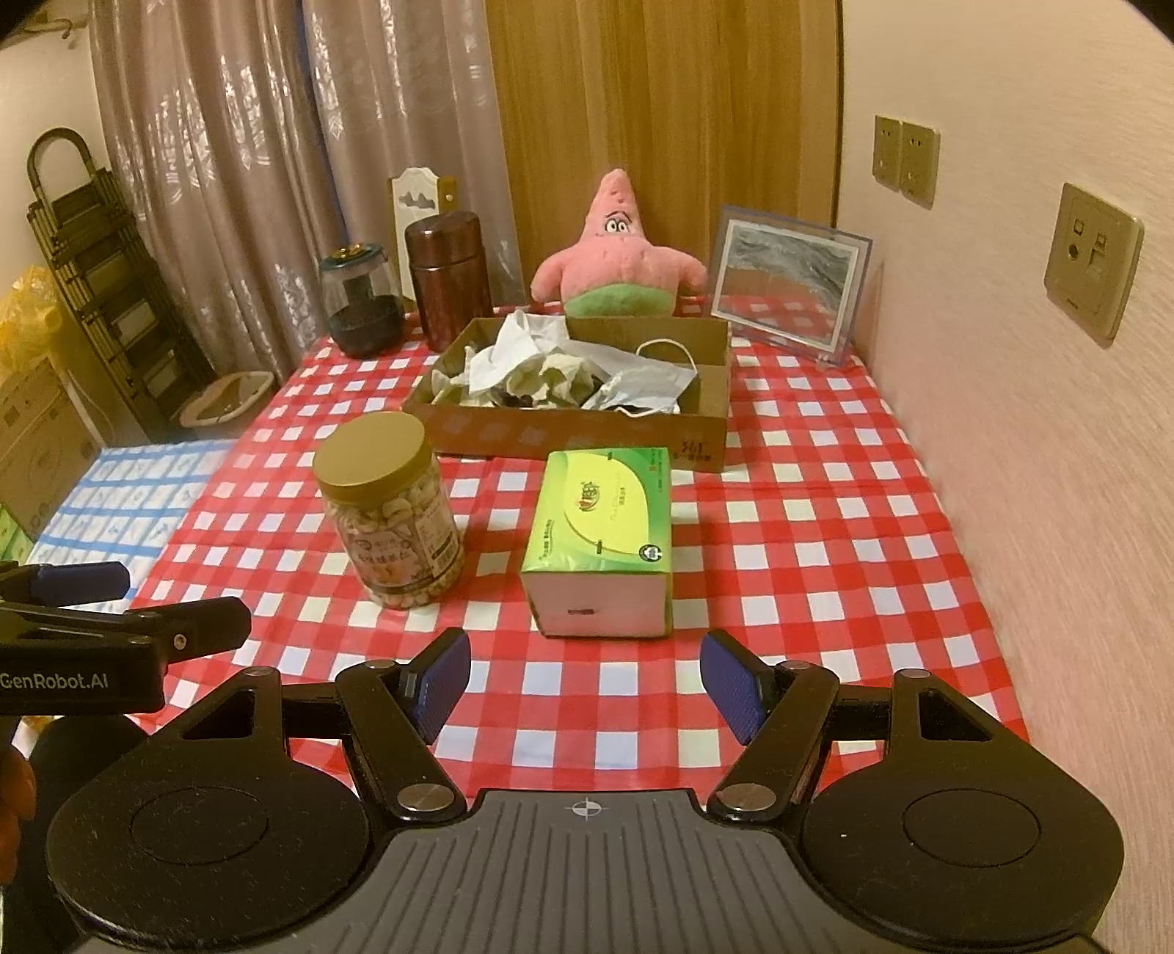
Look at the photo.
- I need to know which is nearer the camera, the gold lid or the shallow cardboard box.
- The gold lid is nearer.
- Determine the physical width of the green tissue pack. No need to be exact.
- The green tissue pack: about 10 cm.
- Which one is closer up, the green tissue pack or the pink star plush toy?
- Looks like the green tissue pack.
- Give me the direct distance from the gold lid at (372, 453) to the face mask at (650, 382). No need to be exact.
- Around 27 cm.
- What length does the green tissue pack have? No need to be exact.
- Maybe 15 cm.
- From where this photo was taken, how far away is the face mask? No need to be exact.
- 52 cm from the camera.
